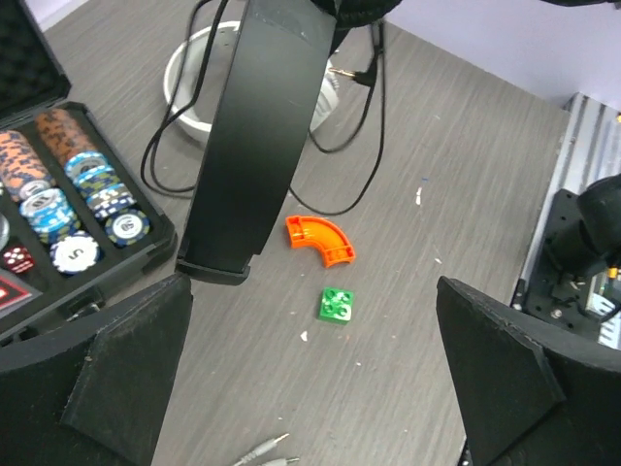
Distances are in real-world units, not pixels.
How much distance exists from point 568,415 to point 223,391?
377 mm

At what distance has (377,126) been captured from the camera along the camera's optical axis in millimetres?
580

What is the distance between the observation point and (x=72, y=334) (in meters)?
0.090

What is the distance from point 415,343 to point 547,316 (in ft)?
0.531

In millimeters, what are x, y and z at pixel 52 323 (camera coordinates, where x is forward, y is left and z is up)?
(381, 233, -82)

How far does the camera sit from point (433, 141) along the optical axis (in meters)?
0.582

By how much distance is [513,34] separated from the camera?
634 millimetres

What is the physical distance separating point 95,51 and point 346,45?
1.174 feet

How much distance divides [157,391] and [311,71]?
3.93 inches

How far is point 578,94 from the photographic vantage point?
0.659 metres

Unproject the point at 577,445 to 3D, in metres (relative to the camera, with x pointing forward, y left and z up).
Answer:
(0.070, -0.046, -0.036)

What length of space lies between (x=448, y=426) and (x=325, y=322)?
0.530 ft

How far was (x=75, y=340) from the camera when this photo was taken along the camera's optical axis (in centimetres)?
8.6

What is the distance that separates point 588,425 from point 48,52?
21.06 inches

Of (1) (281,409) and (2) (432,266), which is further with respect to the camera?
(2) (432,266)

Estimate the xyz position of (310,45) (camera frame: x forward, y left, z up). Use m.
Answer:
(0.113, 0.000, 0.051)

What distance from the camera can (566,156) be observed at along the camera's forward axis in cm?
59.9

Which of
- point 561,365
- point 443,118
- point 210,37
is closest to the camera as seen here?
point 561,365

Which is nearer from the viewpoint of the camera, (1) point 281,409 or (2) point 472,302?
(2) point 472,302

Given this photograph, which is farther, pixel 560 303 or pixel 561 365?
pixel 560 303

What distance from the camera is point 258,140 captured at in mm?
113

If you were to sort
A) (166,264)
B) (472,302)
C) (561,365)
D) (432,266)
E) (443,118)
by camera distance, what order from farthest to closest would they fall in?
1. (443,118)
2. (432,266)
3. (166,264)
4. (472,302)
5. (561,365)

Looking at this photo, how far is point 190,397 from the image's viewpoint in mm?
399
